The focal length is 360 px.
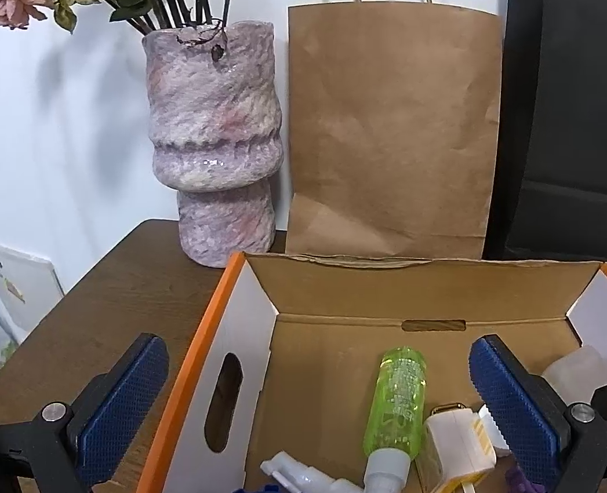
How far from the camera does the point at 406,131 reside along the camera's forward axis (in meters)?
0.294

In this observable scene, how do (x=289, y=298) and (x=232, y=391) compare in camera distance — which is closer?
(x=232, y=391)

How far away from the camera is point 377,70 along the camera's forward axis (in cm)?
28.2

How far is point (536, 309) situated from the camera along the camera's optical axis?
0.270m

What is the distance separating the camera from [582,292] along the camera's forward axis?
25.6 centimetres

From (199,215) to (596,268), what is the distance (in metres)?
0.379

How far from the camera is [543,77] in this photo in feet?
0.674

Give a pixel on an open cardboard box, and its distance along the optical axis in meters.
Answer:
(239, 305), 0.239 meters

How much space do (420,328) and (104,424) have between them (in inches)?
10.35

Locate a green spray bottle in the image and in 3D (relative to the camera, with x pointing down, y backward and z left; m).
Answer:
[396, 403], at (0.089, -0.182, -0.051)

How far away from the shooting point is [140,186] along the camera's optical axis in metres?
0.467

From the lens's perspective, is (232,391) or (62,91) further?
(62,91)

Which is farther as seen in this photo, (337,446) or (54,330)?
(54,330)

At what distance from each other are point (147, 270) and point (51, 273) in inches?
18.47

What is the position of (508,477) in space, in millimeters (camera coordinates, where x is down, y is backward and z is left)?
(145, -159, -123)

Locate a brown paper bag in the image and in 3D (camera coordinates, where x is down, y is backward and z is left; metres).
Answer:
(393, 131), at (-0.102, -0.298, -0.079)

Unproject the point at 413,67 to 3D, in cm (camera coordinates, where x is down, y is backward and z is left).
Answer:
(-15.4, -27.0, -9.3)

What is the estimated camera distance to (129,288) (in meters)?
0.335

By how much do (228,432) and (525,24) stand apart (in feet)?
1.218

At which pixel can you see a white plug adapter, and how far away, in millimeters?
[460, 449], 152 millimeters

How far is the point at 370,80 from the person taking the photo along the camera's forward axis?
0.944ft
